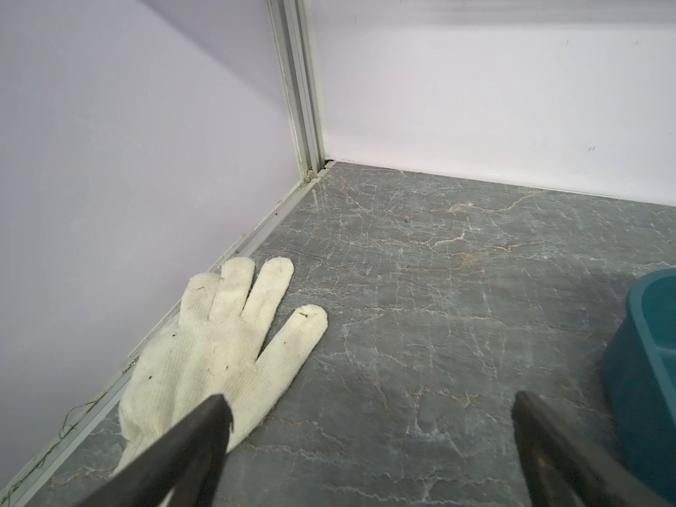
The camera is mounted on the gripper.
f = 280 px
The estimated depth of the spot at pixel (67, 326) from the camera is 24.4 cm.
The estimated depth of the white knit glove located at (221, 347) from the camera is 23.7 cm.
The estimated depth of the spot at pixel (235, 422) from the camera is 19.5 cm.
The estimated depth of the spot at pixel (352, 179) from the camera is 42.0 cm.
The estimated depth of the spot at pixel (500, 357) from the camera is 20.4 cm.
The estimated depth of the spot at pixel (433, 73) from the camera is 36.4 cm.
